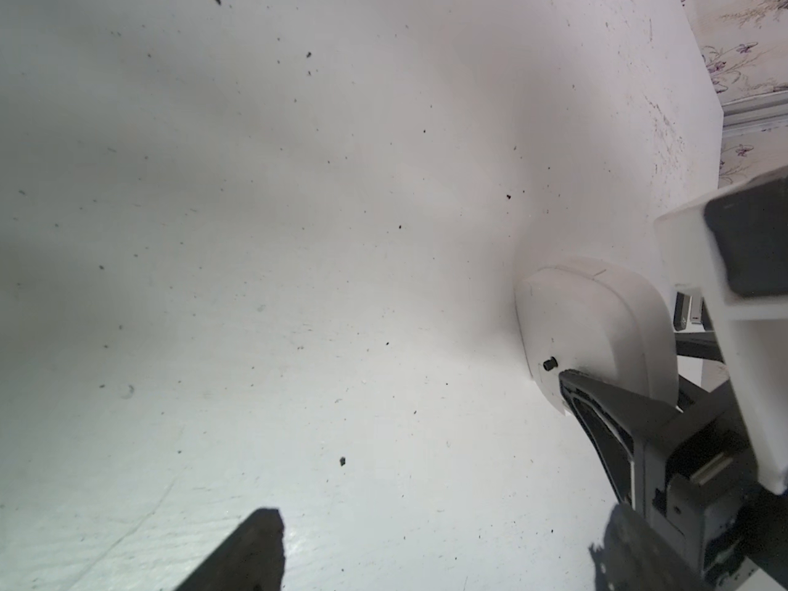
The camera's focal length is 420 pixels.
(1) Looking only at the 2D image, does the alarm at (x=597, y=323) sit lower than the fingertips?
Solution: No.
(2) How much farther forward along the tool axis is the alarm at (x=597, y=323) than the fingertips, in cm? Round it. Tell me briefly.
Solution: Approximately 11 cm.
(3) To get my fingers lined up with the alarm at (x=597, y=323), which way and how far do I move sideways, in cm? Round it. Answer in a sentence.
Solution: I'd say 7 cm to the right.
